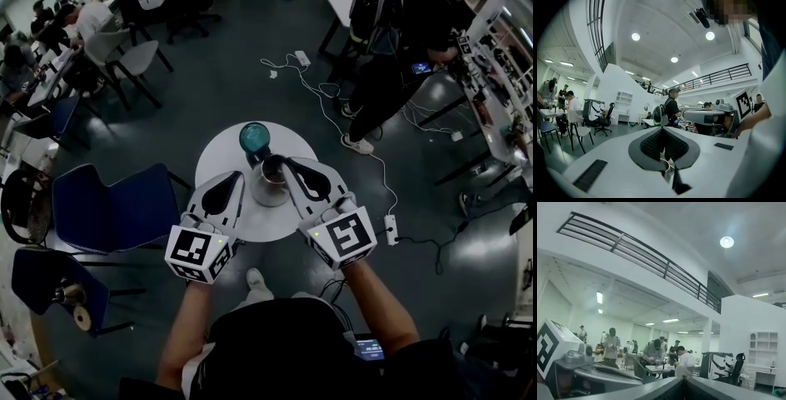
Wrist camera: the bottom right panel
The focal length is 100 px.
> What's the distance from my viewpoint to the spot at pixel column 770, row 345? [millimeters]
2059mm
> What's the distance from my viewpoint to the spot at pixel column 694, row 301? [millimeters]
3588mm
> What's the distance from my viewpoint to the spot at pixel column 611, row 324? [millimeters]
6852mm
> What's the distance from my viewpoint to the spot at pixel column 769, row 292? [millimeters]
5864mm
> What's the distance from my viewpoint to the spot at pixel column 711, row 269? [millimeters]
5376mm
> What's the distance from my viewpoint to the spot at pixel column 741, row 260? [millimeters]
5099mm
